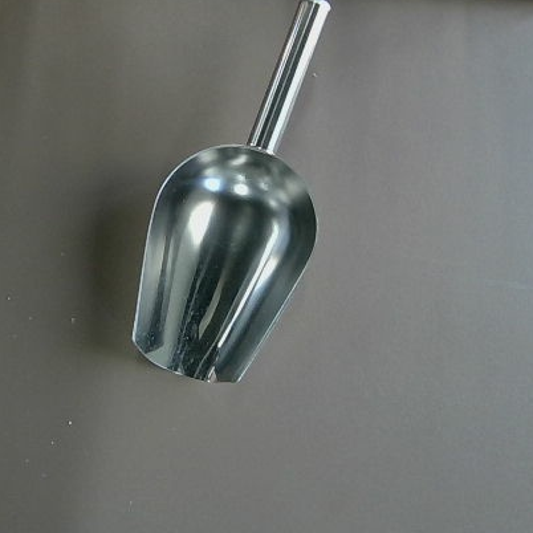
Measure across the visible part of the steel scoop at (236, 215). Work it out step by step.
Actual size: about 20.2 cm
Edge pixels: (192, 377), (281, 52)
Size in the image = sqrt((281 - 192)^2 + (377 - 52)^2) = 337 px
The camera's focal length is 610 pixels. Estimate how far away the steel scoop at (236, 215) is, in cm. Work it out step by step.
Depth = focal length * actual size / size in the image = 610 * 20.2 / 337 = 36.6 cm
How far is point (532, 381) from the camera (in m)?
0.38
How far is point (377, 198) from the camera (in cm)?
39.8
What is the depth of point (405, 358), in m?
0.39
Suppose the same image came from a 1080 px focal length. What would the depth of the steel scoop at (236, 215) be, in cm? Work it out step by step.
Depth = focal length * actual size / size in the image = 1080 * 20.2 / 337 = 64.7 cm
